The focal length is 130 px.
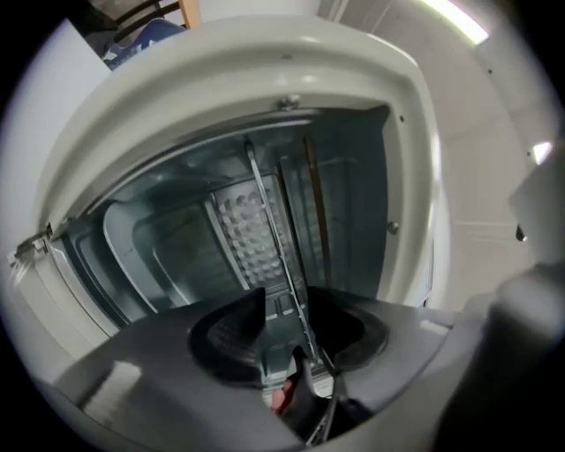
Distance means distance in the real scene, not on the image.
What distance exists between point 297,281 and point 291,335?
0.146 meters

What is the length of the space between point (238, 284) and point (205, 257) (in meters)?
0.104

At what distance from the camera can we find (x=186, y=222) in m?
0.200

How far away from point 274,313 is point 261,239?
0.180 m

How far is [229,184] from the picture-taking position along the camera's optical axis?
239 mm

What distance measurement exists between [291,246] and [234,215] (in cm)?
14.4

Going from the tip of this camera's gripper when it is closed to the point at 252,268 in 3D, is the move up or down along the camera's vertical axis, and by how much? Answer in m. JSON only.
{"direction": "down", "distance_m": 0.056}

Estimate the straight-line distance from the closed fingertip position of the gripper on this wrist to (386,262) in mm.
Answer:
75

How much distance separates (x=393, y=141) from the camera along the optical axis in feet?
0.133

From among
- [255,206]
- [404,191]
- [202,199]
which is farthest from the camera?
[255,206]

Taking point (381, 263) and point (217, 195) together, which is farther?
point (217, 195)

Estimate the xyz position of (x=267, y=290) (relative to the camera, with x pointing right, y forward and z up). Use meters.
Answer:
(-0.044, 0.330, -0.176)

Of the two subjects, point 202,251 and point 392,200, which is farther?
point 202,251

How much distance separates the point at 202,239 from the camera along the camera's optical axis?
0.743ft

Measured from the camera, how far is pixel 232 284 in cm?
27.2

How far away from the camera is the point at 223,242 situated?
0.259 m

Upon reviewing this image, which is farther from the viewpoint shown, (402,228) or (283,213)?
(283,213)

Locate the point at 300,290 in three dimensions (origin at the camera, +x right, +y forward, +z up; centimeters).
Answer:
(4.2, 32.3, -17.5)

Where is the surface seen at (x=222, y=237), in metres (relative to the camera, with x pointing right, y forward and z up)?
(-0.126, 0.257, -0.027)

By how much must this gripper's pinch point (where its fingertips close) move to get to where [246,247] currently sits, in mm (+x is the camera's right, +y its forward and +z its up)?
(-93, 179, 0)

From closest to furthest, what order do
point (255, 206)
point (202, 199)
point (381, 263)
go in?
point (381, 263)
point (202, 199)
point (255, 206)

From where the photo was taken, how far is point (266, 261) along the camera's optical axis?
311mm

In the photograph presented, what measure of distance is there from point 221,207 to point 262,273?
0.185 metres

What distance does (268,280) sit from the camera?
32.9 cm

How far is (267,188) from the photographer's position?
25.5 centimetres

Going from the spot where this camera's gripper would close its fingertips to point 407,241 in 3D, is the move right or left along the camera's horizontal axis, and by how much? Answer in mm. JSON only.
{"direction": "right", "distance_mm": 53}

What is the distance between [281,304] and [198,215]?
0.895 ft
